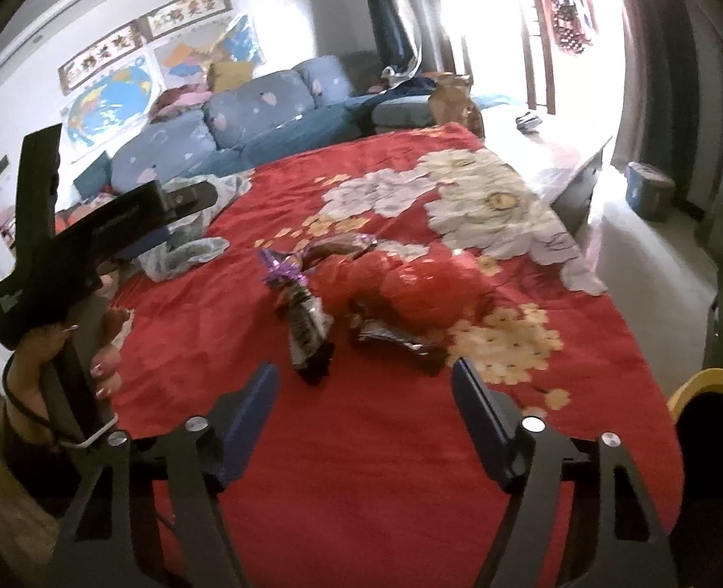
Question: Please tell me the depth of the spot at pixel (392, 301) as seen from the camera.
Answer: around 20.1 centimetres

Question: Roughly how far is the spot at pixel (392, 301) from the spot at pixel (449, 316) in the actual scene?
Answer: around 4.2 centimetres

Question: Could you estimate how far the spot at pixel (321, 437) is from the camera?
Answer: around 17.3 centimetres

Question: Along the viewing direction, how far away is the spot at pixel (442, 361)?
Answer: around 19.1 centimetres

